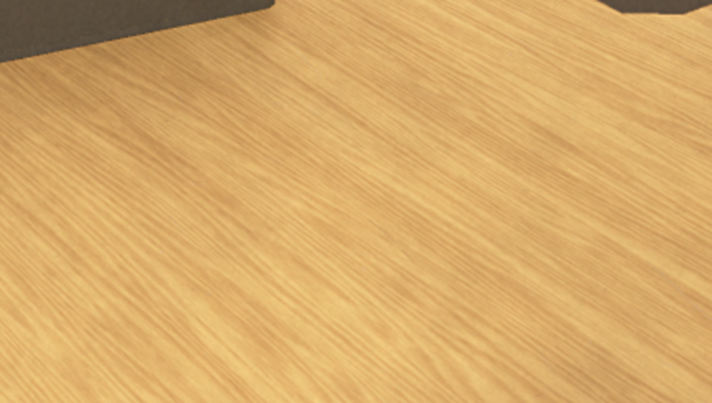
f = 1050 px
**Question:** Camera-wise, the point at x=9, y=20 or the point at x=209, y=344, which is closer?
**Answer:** the point at x=209, y=344

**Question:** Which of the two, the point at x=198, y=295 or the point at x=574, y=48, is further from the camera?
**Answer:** the point at x=574, y=48

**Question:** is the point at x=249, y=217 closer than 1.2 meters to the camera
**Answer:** yes

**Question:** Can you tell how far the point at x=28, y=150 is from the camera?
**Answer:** 0.563 meters

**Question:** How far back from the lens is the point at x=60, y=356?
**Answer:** 0.454 meters

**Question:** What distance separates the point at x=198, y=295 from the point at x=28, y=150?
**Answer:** 0.147 meters

